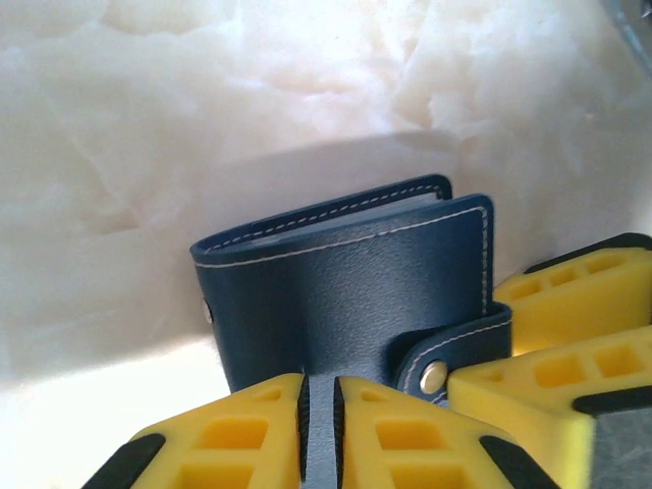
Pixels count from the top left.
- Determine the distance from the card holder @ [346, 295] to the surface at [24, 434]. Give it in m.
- Best guess: 0.086 meters.
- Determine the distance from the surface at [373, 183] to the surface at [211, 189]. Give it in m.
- Best guess: 0.046 meters.
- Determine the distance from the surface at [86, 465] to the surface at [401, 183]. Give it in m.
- Best guess: 0.115 meters.
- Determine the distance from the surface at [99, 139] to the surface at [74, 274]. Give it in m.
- Best guess: 0.032 meters.
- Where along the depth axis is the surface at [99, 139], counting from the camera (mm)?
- Roughly 90 millimeters from the viewpoint.
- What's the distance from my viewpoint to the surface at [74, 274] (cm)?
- Close to 9.4 centimeters.
